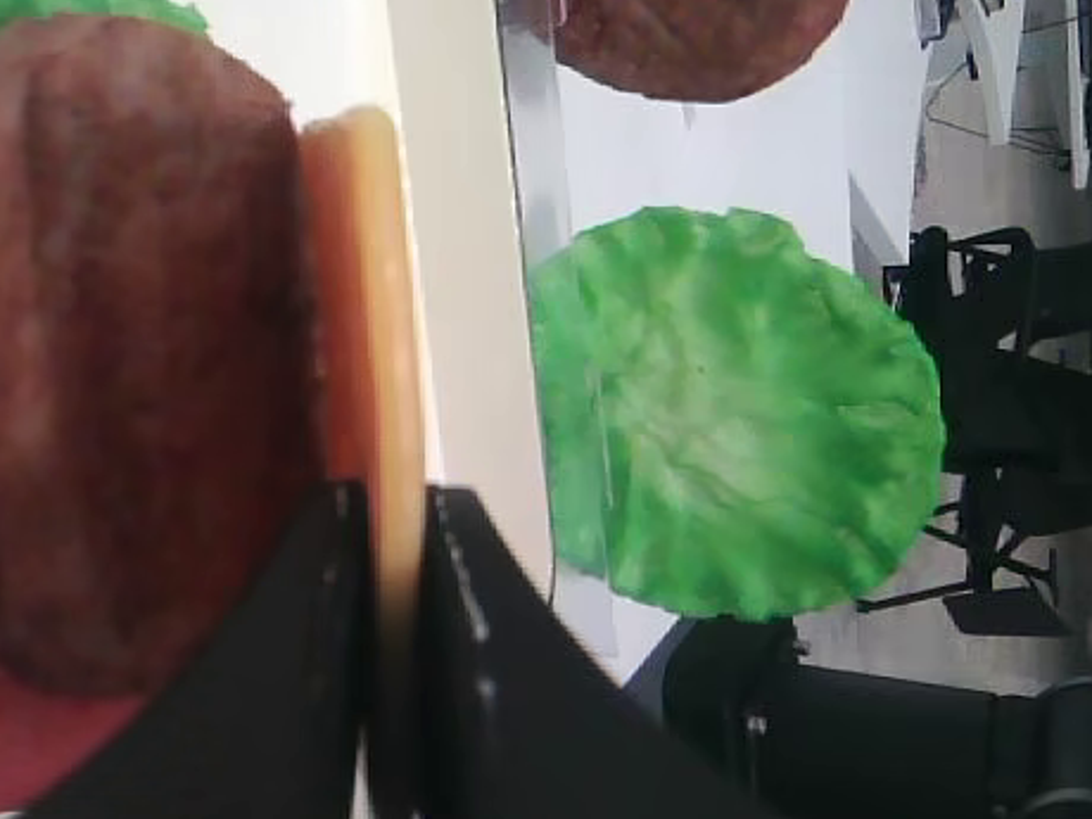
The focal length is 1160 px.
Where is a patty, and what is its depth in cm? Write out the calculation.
Pixel: (77, 309)
Opposite edges: (55, 20), (101, 693)
Apparent span = √((101 − 55)² + (693 − 20)²) = 675 px
Actual span ≈ 8.3 cm
Depth = focal length × actual span / apparent span = 1160 × 8.3 / 675 = 14.3 cm
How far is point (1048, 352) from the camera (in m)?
3.03
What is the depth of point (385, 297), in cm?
10.1
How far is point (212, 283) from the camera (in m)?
0.16
